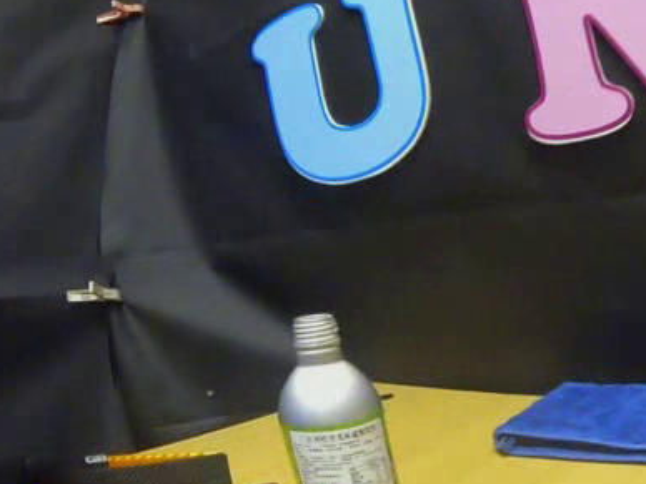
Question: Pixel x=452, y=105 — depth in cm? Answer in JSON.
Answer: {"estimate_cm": 65.4}

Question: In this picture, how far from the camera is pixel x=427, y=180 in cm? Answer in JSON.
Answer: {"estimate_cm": 70.9}

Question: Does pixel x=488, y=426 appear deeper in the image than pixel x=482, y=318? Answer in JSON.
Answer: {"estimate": false}

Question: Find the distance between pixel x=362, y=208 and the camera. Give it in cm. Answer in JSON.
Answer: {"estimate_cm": 80.7}

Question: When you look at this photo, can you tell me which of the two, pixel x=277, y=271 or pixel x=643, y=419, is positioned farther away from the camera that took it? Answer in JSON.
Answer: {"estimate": "pixel x=277, y=271"}

